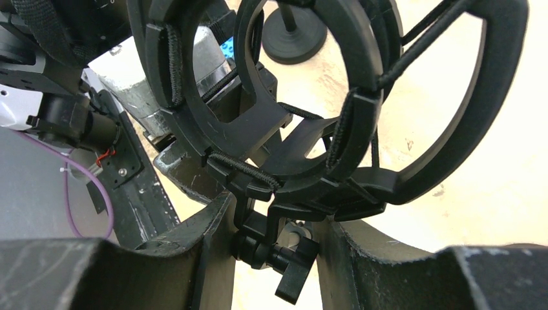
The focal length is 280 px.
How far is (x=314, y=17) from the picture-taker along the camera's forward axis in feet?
1.48

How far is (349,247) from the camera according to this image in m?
0.07

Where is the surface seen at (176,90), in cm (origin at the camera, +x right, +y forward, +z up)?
(-3.7, 10.1, 2.5)

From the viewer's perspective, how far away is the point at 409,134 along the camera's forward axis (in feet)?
1.26

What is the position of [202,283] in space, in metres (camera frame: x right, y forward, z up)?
(-0.020, 0.072, -0.032)

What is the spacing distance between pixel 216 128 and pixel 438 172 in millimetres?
82

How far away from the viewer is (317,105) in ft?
1.41

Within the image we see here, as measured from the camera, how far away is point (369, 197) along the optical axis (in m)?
0.09

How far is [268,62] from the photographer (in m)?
0.47

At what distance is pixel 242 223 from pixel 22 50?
0.20 meters

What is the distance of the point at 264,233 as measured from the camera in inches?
4.67

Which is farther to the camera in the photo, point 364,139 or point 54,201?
point 54,201

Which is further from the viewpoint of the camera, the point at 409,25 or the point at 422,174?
the point at 409,25

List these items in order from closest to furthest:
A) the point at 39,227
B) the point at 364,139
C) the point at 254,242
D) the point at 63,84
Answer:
the point at 364,139
the point at 254,242
the point at 63,84
the point at 39,227

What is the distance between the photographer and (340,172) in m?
0.08

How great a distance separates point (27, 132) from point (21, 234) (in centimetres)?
26.7

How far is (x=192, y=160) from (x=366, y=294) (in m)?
0.13

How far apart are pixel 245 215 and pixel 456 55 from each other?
0.41 meters

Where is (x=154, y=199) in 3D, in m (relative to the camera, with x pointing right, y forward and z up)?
(-0.210, 0.468, -0.069)

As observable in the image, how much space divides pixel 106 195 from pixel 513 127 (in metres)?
0.62

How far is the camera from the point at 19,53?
188 mm

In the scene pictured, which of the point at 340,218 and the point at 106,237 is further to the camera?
the point at 106,237

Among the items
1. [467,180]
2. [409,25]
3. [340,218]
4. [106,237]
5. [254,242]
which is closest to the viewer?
[340,218]
